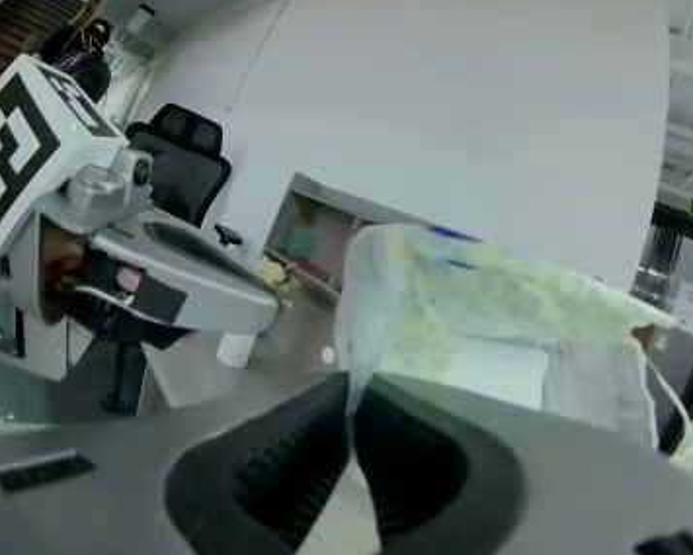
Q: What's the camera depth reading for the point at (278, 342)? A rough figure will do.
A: About 1.02 m.
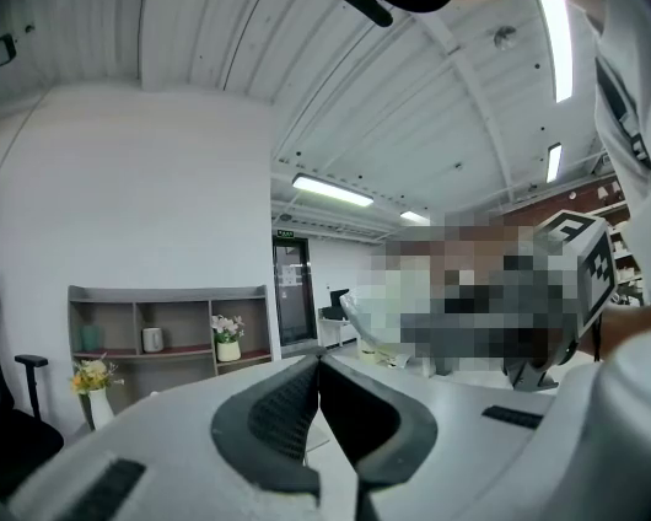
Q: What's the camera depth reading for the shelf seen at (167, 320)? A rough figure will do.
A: About 0.64 m.
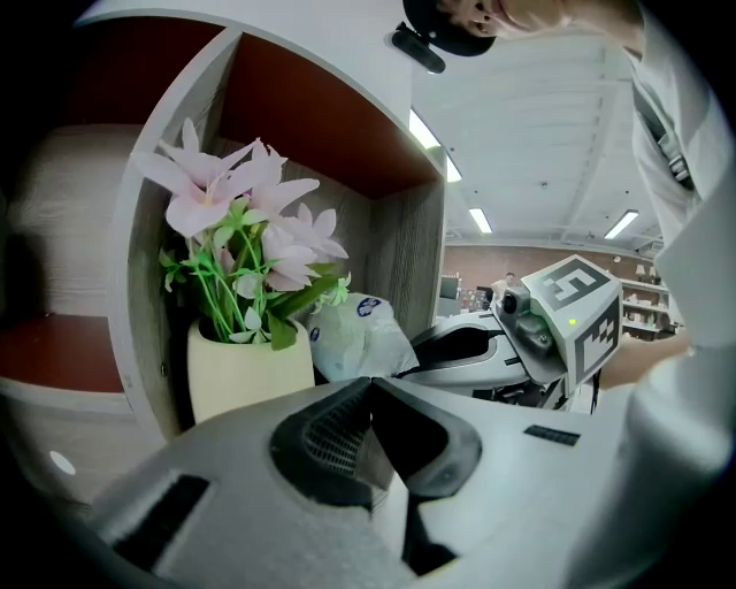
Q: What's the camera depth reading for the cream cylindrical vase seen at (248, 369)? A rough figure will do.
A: About 0.08 m.
